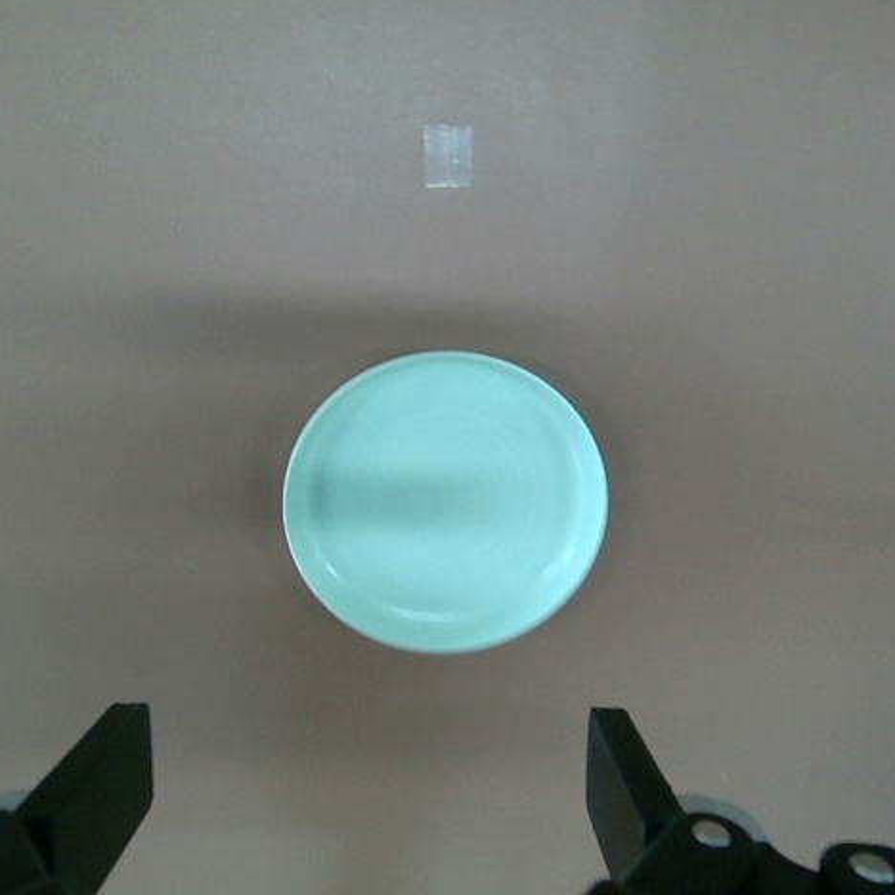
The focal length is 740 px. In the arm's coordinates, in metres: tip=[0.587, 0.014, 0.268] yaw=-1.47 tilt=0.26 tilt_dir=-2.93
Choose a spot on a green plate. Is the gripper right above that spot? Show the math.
Green plate: at (446, 500)
Going straight down, the gripper lands at: (385, 396)
Offset right in the image ~ 0.034 m
Offset up in the image ~ -0.064 m
Image right, in the arm's axes = (cos(yaw), sin(yaw)) = (cos(-1.47), sin(-1.47)) = (0.101, -0.995)
Image up, in the arm's axes = (-sin(yaw), cos(yaw)) = (0.995, 0.101)
Move = offset right * image right + offset up * image up = 0.034 * (0.101, -0.995) + (-0.064) * (0.995, 0.101) = (-0.060, -0.040) m
Goal = tip + move = (0.587, 0.014) + (-0.060, -0.040) = (0.527, -0.026) m
Length of the move = sqrt((-0.060)**2 + (-0.040)**2) = 0.072 m
Lined up (within 0.02 m)? 0.072 >= 0.02, so no
